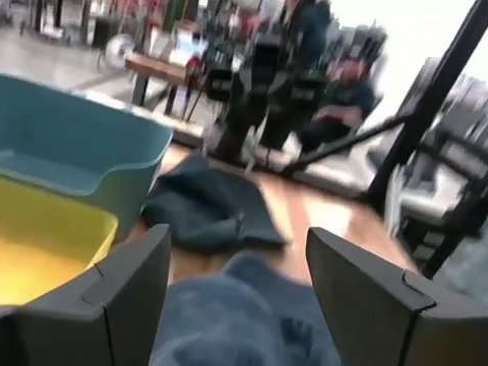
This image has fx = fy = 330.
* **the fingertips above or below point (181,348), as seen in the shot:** Above.
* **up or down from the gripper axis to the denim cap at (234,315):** Down.
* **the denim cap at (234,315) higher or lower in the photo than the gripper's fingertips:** Lower.
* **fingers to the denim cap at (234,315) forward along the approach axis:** 14.3cm.
